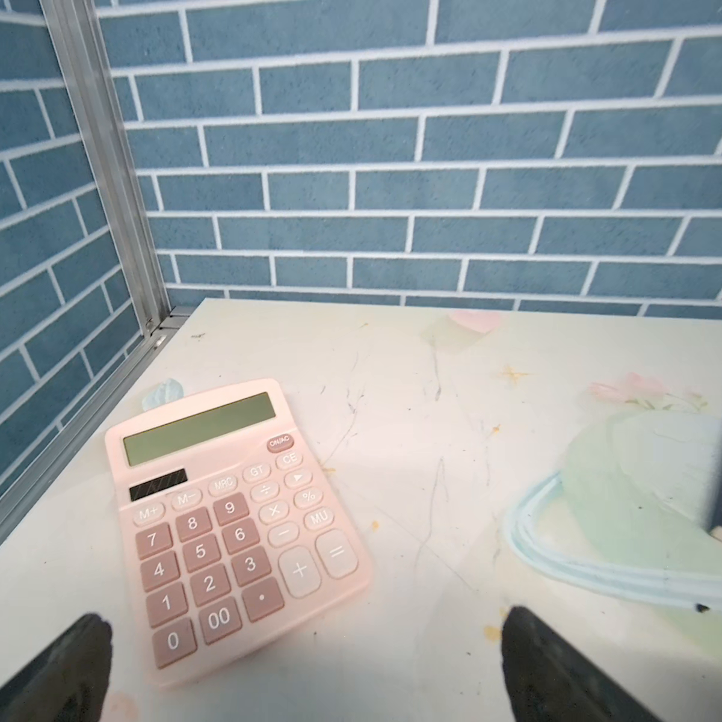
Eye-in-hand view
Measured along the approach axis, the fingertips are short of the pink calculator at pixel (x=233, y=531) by 3.7 inches.
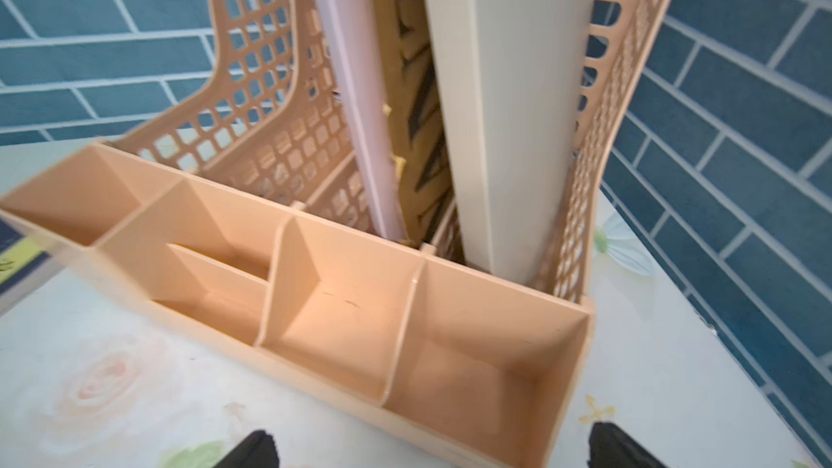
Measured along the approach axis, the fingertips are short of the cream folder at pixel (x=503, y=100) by 3.2 inches.
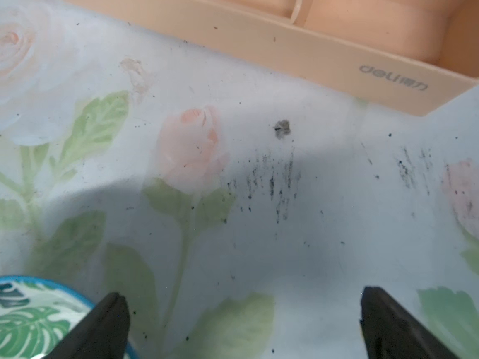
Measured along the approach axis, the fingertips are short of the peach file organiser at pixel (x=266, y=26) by 3.3 inches.
